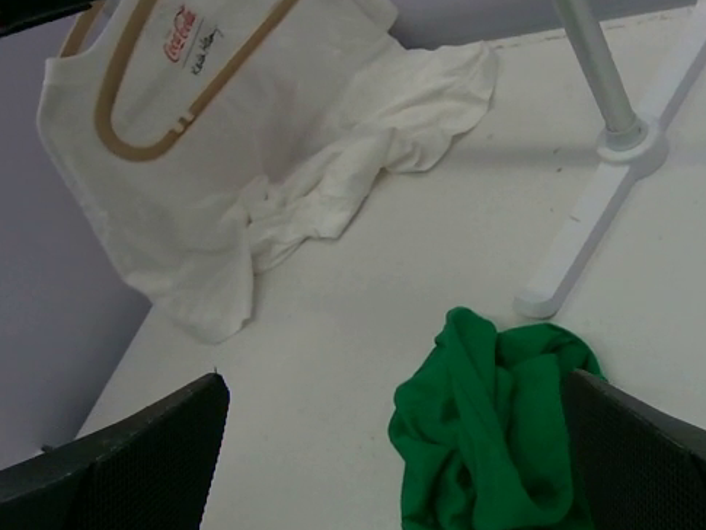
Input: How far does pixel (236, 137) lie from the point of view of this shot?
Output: 75.8 centimetres
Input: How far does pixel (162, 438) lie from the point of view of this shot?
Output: 11.0 centimetres
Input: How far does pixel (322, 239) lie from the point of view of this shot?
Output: 71.4 centimetres
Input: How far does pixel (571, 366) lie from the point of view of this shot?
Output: 40.9 centimetres
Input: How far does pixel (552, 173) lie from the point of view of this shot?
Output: 55.5 centimetres
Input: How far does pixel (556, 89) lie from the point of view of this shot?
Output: 61.2 centimetres
